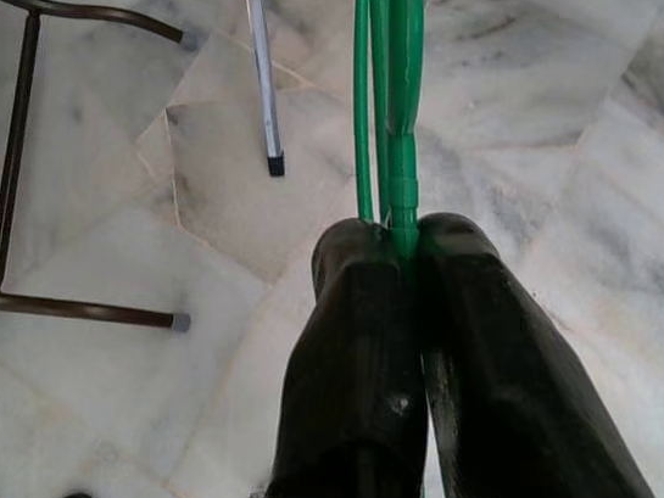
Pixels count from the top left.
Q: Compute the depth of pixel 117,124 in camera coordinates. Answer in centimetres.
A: about 76.7 centimeters
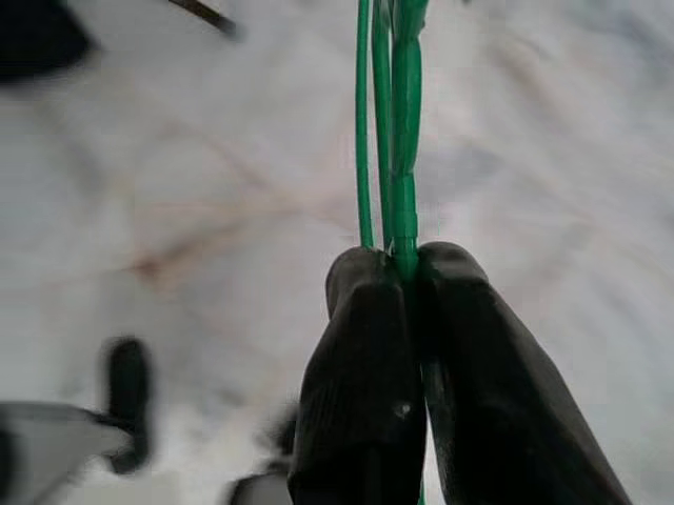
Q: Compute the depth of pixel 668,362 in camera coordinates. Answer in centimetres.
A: about 75.5 centimeters
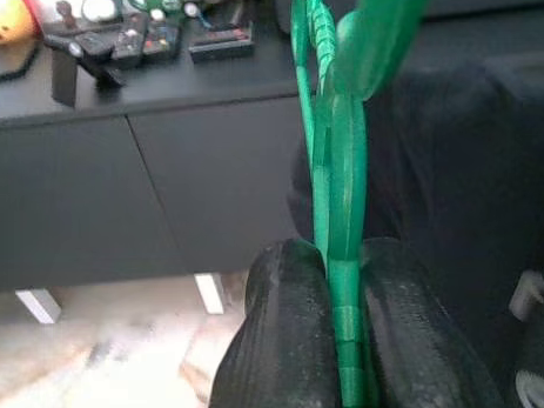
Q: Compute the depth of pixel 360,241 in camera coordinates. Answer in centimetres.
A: about 8.0 centimeters
